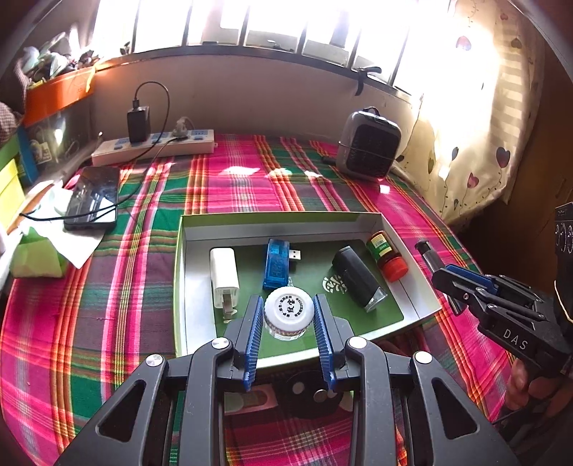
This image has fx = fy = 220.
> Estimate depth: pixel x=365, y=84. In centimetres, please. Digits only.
45.0
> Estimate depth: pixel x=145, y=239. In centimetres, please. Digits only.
20.6
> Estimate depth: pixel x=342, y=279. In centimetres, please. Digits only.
21.7
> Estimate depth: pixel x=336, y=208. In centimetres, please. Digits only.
32.2
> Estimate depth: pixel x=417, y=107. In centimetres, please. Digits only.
46.8
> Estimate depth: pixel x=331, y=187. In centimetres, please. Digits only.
36.5
